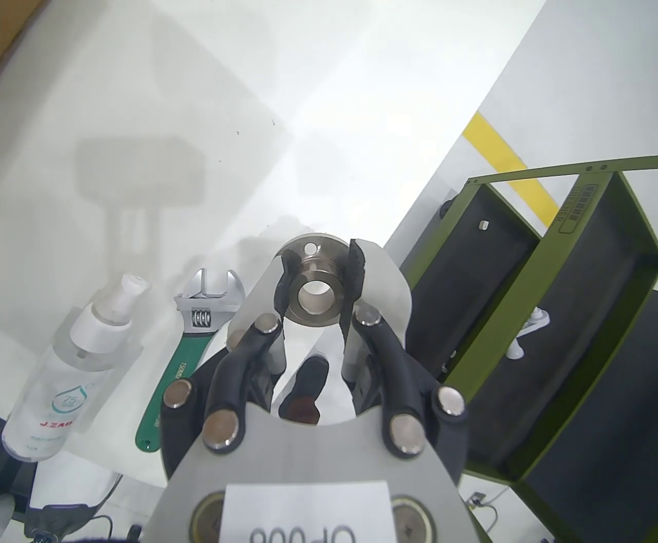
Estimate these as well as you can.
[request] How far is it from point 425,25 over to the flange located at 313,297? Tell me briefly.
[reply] About 19.8 centimetres apart.
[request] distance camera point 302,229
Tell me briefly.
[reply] Roughly 17.0 centimetres.
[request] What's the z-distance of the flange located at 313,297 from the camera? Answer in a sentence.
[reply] The depth is 13.1 centimetres.
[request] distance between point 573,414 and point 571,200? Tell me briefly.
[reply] 49.4 centimetres or so.
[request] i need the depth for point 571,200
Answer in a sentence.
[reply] The camera is 43.2 centimetres from point 571,200.
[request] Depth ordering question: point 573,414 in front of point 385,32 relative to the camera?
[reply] No.
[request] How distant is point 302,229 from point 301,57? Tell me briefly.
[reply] Somewhere around 10.7 centimetres.
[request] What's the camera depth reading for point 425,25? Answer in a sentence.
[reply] It's roughly 15.6 centimetres from the lens.
